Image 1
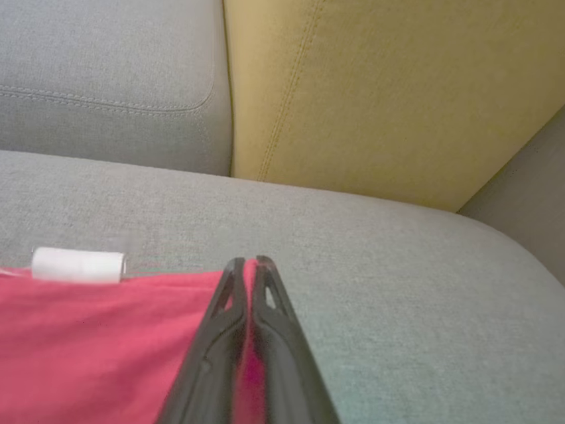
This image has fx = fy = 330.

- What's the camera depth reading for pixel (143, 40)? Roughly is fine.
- Approximately 396 millimeters.
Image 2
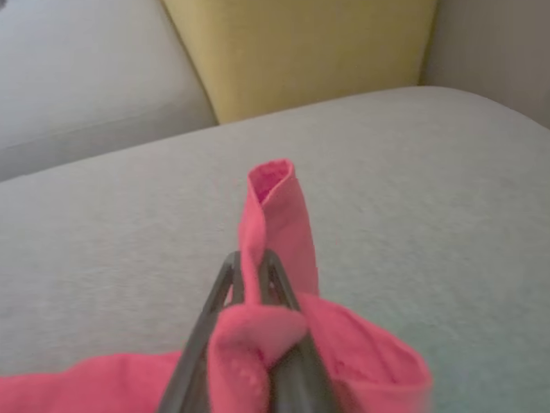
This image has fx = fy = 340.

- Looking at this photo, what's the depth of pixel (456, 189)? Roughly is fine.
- Approximately 266 millimeters.
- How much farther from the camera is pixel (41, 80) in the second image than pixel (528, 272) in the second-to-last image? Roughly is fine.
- 232 millimeters.
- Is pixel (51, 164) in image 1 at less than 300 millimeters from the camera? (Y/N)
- Y.
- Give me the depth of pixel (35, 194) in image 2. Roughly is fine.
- Approximately 291 millimeters.
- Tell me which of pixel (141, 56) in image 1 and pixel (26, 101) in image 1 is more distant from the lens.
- Pixel (141, 56) in image 1.
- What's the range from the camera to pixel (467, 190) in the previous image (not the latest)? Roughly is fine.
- Approximately 421 millimeters.
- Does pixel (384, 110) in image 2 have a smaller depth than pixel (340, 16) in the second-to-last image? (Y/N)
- N.
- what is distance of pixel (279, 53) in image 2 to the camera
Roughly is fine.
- Approximately 442 millimeters.
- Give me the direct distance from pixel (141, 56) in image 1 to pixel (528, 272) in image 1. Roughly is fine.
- Approximately 445 millimeters.
